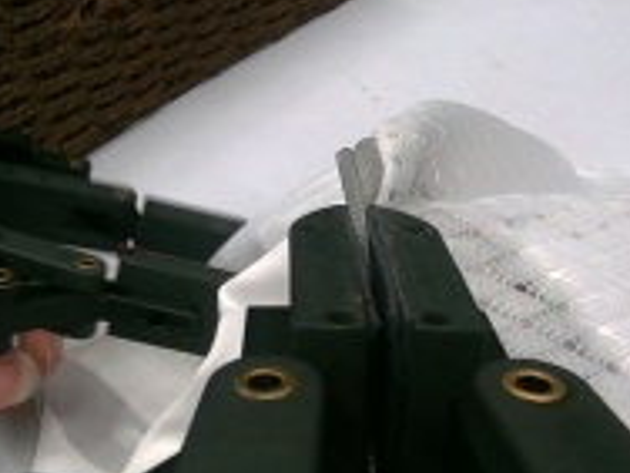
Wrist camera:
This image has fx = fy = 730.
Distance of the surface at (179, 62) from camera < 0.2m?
no
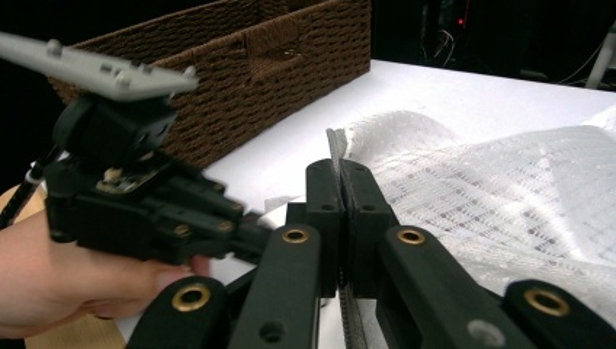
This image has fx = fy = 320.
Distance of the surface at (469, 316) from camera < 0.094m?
yes
